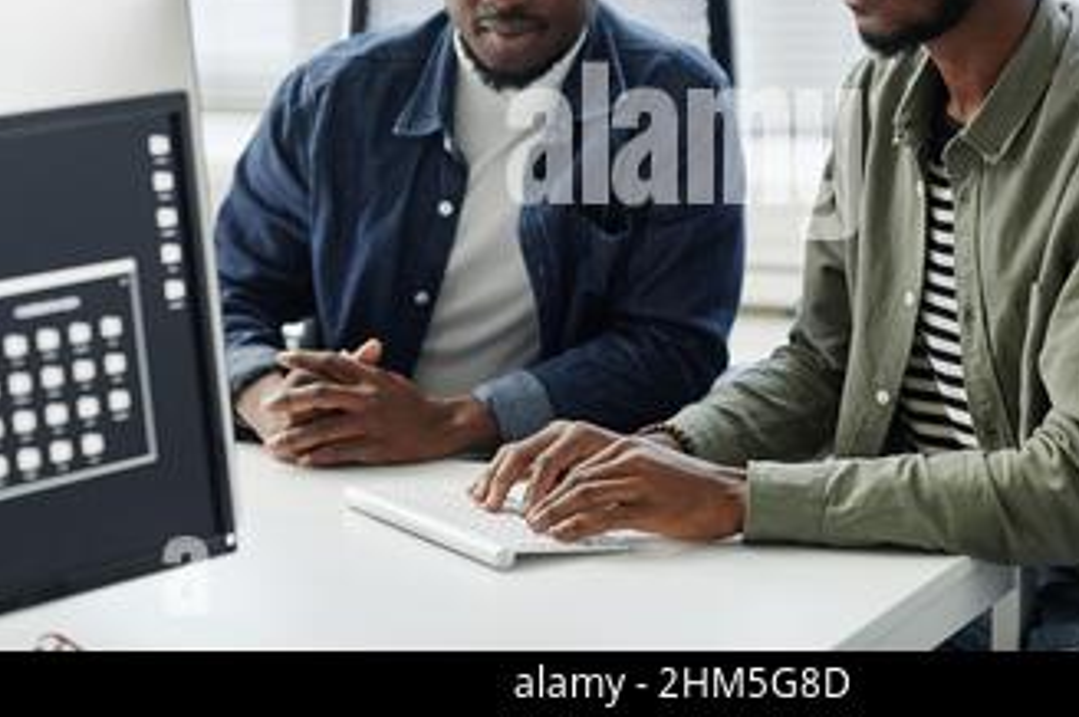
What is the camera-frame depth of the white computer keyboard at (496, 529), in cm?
234.4
